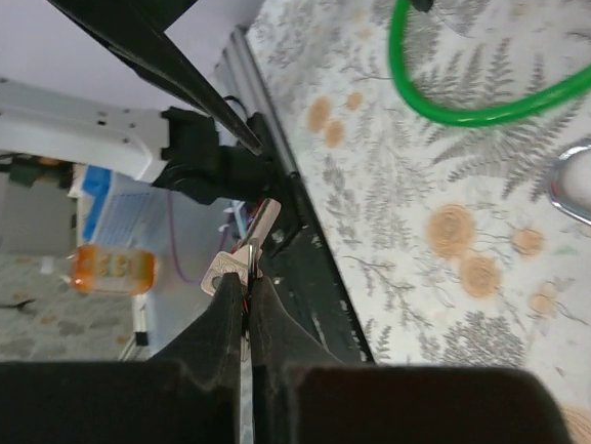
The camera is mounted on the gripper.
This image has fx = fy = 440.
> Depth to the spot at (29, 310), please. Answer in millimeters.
Estimated at 2040 mm.
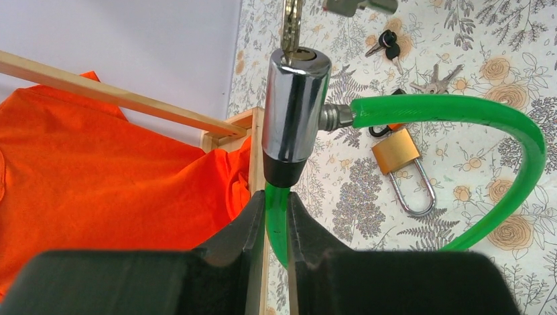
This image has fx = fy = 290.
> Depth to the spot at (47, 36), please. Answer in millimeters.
Estimated at 545 mm.
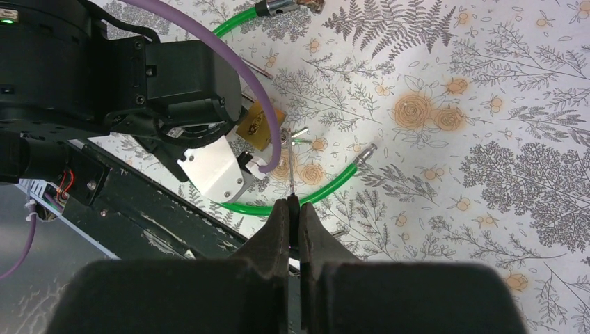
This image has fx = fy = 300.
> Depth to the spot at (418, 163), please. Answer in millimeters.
Estimated at 348 mm.
